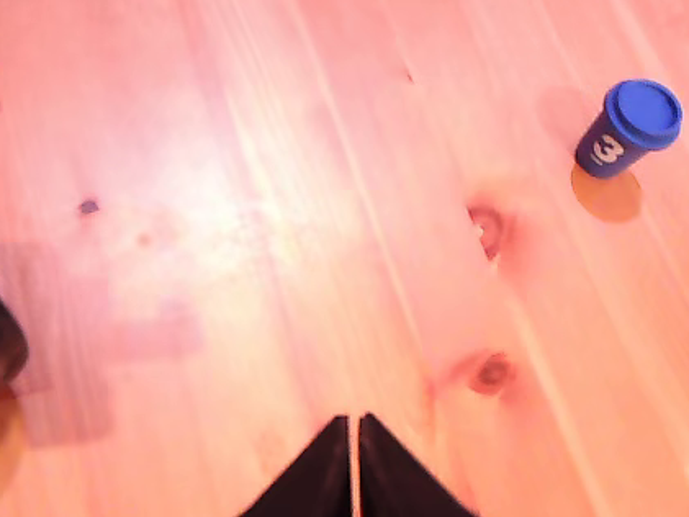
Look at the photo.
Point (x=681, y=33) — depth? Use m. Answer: Around 0.428 m
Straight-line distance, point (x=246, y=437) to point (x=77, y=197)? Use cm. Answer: Around 11.8 cm
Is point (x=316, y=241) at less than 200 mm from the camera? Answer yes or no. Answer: No
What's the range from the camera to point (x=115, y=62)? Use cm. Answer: Around 32.7 cm
